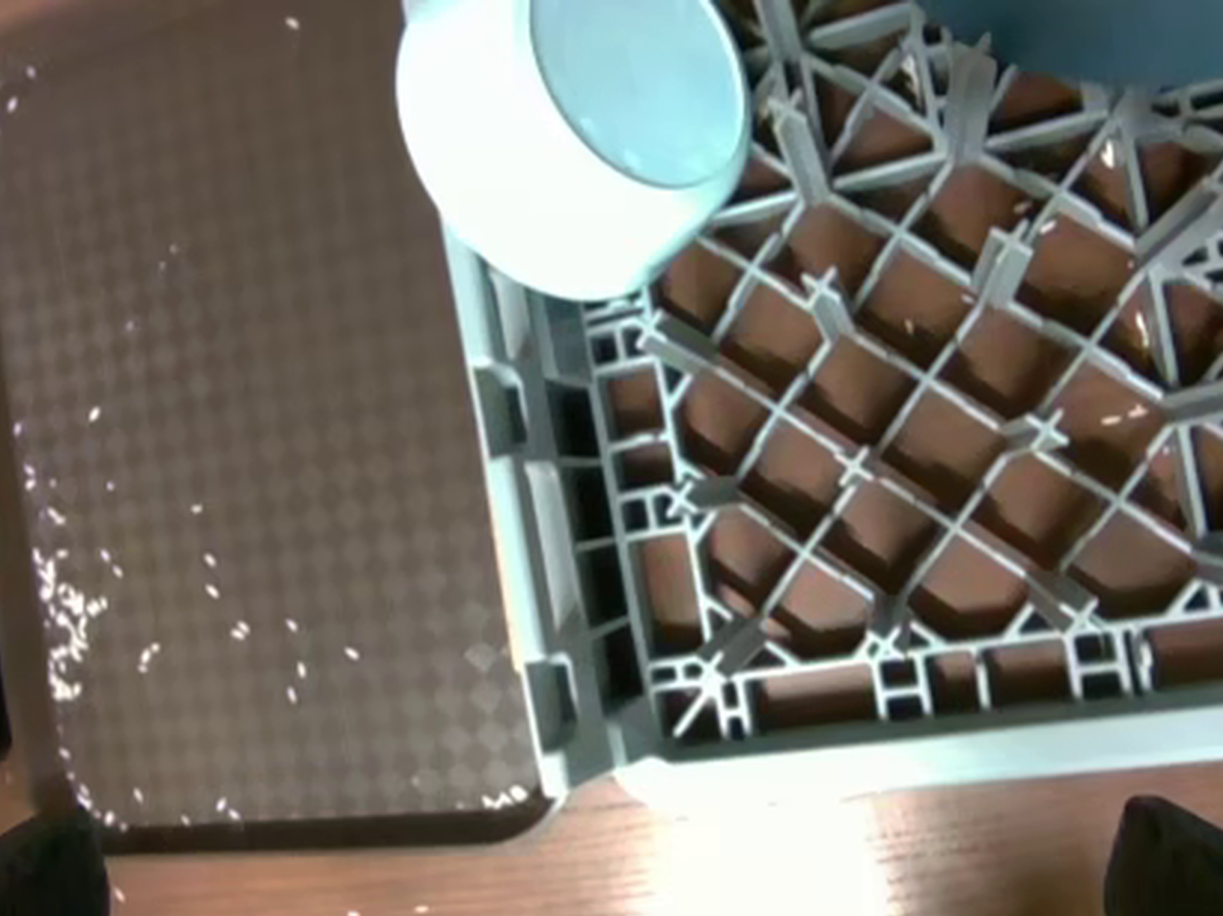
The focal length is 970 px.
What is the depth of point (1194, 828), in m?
0.082
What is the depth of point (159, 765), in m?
0.472
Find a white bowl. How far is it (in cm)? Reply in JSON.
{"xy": [575, 99], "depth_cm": 27.9}
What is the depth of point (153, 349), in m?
0.461
